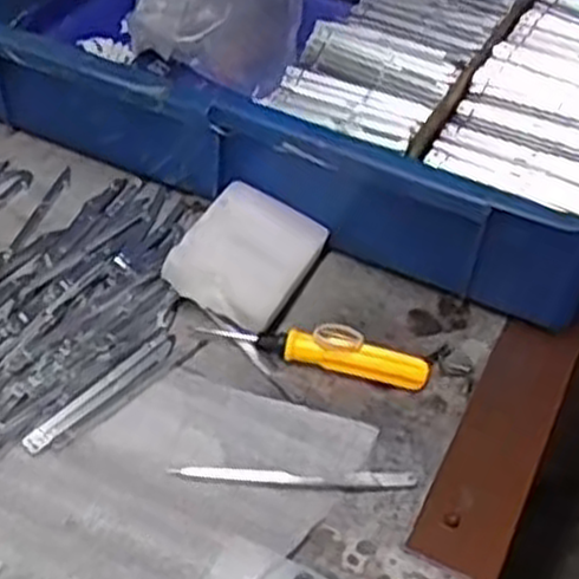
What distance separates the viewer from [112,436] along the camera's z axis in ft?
1.334

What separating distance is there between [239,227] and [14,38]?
164 millimetres

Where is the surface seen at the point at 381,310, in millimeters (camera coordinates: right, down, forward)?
(48, 11, 490)

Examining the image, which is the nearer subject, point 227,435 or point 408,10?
point 227,435

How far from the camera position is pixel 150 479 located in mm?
390

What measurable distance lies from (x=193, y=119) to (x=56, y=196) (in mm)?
100

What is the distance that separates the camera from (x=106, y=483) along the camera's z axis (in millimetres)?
386

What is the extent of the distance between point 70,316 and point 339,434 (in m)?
0.139

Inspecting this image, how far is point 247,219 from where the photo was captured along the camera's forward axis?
0.483m

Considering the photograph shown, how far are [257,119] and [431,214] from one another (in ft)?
0.321

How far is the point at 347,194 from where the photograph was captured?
47.0 cm

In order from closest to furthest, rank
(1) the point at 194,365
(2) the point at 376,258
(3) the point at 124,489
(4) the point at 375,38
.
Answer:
(3) the point at 124,489 < (1) the point at 194,365 < (2) the point at 376,258 < (4) the point at 375,38

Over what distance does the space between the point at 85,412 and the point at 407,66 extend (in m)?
0.285

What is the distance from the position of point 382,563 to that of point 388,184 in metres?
0.179

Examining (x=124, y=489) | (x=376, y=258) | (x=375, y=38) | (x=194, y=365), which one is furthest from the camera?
(x=375, y=38)

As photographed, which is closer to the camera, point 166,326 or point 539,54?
point 166,326

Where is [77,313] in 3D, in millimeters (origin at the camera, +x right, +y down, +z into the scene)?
(-102, 12, 442)

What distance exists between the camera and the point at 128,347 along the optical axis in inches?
17.34

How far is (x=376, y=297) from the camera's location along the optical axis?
49.6 cm

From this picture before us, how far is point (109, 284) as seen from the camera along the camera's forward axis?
1.515ft

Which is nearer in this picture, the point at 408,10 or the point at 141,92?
the point at 141,92

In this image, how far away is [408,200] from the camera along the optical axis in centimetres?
45.4

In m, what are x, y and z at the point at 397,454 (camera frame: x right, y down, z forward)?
(0.049, 0.075, 0.421)
